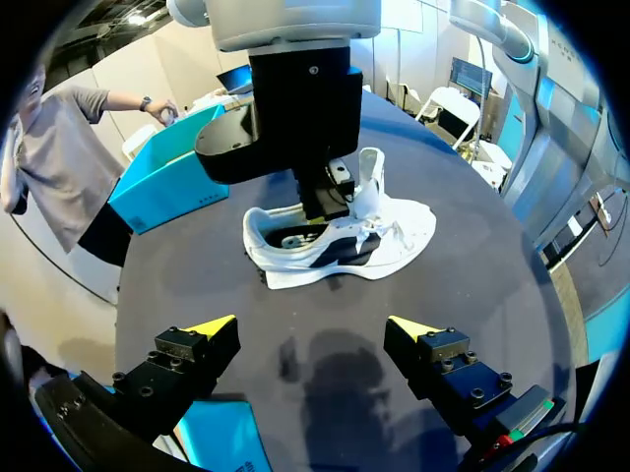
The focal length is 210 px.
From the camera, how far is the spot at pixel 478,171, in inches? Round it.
It's roughly 48 in from the lens.
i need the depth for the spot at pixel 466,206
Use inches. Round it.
Roughly 14 in.
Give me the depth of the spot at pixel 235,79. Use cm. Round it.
Depth: 133 cm.
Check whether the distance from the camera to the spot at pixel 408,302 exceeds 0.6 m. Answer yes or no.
No
